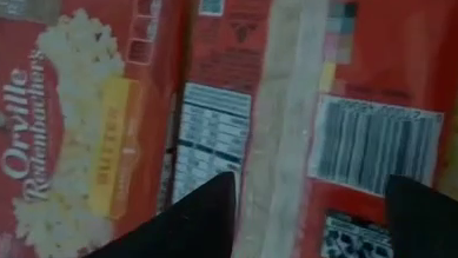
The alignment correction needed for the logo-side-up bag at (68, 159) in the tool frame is 113mm left and 22mm down.
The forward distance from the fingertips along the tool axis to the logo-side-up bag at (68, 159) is 70mm.
